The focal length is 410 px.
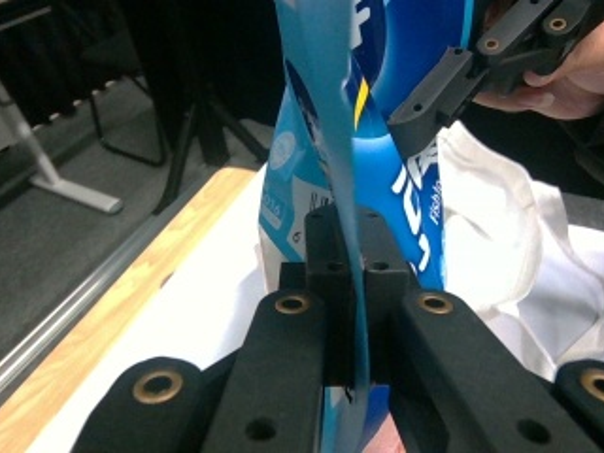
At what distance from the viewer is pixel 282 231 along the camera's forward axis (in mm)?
165

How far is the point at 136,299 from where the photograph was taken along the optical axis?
1.726 feet

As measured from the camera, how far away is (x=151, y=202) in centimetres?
161.6

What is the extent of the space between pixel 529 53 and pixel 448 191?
1.166 feet

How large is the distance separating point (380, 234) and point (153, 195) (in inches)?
66.22

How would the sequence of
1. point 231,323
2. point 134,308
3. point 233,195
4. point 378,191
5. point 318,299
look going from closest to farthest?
point 318,299
point 378,191
point 231,323
point 134,308
point 233,195

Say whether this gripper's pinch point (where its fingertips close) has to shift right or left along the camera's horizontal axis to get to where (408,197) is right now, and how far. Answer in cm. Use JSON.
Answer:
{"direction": "right", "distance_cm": 2.9}

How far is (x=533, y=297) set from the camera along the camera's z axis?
0.464 metres

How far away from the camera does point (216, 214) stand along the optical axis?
632 mm

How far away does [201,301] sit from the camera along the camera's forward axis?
495 mm

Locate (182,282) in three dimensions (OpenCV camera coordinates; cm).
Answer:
(-15.1, 7.0, 51.7)

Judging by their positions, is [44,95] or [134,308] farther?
[44,95]

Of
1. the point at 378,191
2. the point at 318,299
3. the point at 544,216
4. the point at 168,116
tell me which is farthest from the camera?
the point at 168,116

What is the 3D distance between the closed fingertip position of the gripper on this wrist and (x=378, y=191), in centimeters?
3.5

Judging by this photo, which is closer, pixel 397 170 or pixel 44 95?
pixel 397 170

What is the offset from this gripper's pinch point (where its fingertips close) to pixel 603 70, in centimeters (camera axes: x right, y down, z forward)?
(13.8, -8.4, 8.6)

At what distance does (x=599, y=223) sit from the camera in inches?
53.15

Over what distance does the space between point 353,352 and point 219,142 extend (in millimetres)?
1662

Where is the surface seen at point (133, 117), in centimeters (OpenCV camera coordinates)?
(-86.6, -55.7, 209.6)

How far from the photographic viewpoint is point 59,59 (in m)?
2.050

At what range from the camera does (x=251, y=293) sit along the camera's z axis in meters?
0.497

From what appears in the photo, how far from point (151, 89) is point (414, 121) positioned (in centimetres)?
149.2

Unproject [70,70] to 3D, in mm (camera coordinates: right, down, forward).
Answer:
(-1202, -810, 2116)

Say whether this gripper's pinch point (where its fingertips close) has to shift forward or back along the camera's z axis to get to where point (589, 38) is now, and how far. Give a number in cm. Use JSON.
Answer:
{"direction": "forward", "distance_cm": 5.7}

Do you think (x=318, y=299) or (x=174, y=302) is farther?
(x=174, y=302)
